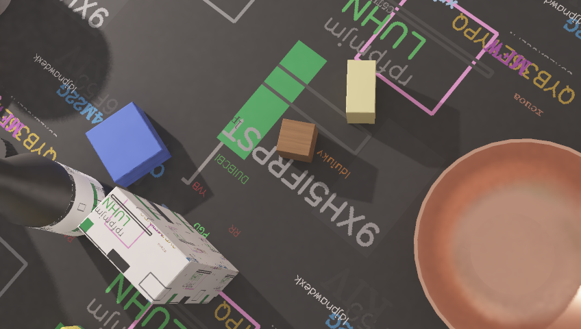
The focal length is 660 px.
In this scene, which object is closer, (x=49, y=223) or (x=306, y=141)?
(x=49, y=223)

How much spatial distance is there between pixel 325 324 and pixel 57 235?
0.947 ft

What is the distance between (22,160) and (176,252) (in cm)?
15.2

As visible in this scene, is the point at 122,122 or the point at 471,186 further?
the point at 122,122

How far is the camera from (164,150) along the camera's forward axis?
653 mm

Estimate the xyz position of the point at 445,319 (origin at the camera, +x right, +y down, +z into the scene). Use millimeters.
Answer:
(129, 129, 549)

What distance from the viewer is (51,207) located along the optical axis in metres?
0.54

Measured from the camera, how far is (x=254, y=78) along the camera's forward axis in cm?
68.5

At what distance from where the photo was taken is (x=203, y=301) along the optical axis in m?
0.61

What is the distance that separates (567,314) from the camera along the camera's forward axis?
0.58 m

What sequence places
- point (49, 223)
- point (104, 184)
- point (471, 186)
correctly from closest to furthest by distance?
1. point (49, 223)
2. point (471, 186)
3. point (104, 184)

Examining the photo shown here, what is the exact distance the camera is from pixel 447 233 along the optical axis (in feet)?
2.02

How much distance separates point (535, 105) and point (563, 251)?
14.2 cm

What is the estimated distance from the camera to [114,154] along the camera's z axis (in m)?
0.65

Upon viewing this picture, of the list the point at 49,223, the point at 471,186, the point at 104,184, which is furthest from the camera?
the point at 104,184

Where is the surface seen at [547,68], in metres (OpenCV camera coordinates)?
(0.253, -0.094, 0.649)

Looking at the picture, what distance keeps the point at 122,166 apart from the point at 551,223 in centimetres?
41.3

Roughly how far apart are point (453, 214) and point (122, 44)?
1.273 ft

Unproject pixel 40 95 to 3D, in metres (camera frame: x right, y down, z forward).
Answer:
(-0.270, -0.074, 0.711)

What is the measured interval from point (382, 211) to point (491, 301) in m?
0.13

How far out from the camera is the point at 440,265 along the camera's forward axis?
0.60 meters

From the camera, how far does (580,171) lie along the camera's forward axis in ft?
1.90
